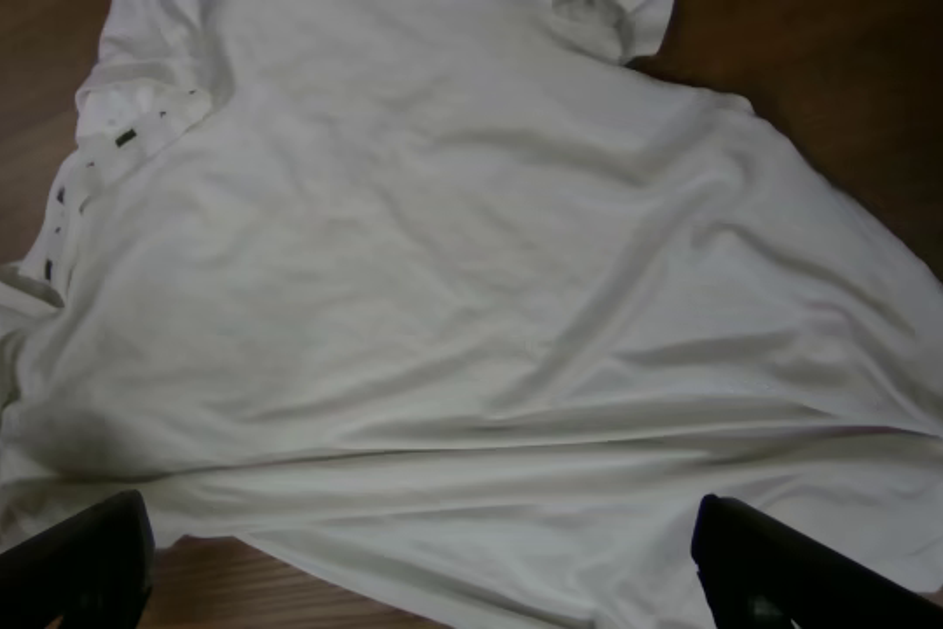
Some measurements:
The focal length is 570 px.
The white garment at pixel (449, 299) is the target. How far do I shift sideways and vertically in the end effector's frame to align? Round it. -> 0.01 m to the right; 0.06 m down
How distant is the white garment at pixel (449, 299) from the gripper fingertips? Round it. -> 0.24 m
